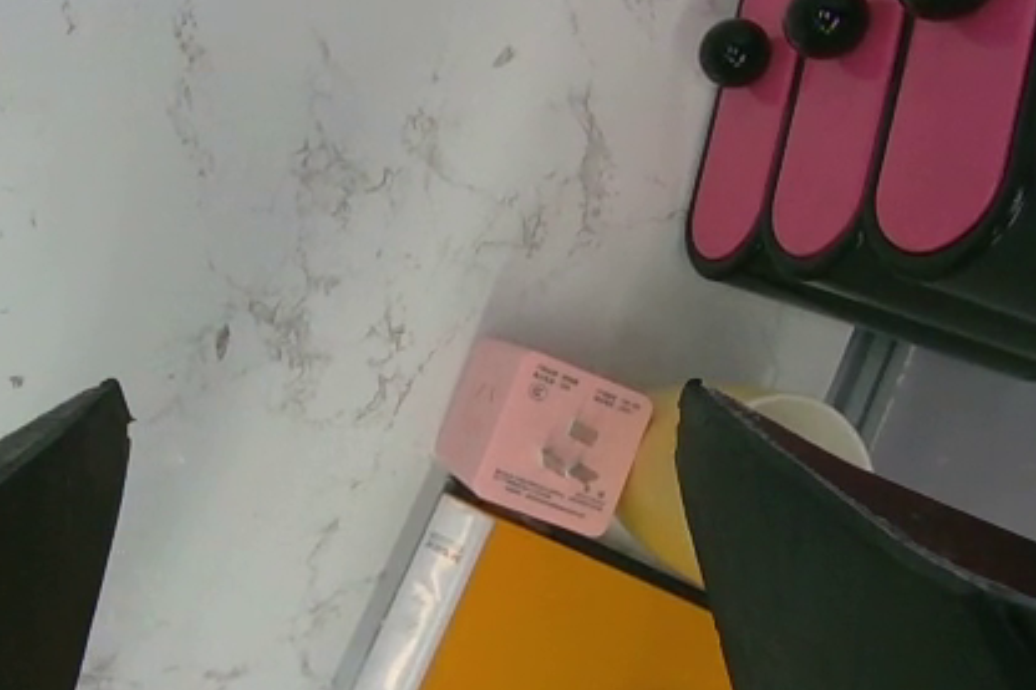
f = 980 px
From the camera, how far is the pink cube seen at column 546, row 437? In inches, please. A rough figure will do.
15 inches
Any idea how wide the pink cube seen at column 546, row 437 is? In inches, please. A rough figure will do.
3 inches
